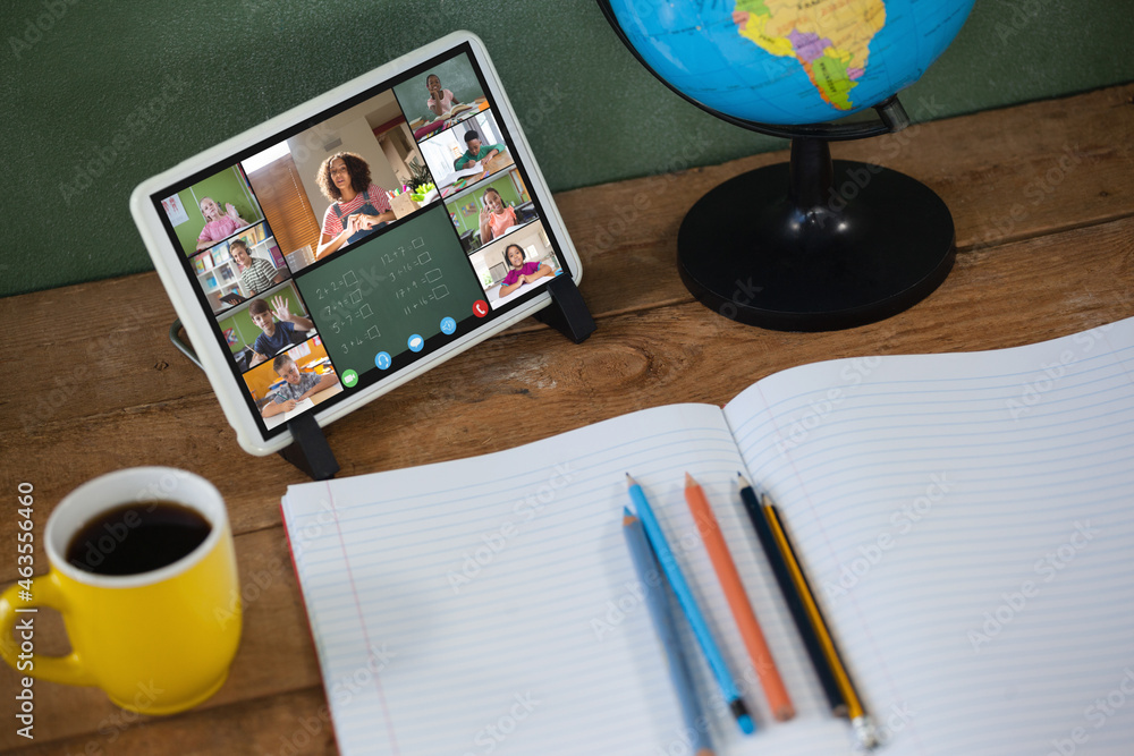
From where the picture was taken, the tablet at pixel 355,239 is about 832 millimeters away.
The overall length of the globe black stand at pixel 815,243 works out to 183 millimeters.
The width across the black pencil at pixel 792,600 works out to 7 millimeters.
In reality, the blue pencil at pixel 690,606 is 8 millimeters wide.
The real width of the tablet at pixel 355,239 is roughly 236 millimeters.
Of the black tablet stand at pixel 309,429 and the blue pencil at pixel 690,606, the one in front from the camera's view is the blue pencil.
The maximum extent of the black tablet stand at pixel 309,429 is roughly 200 millimeters.
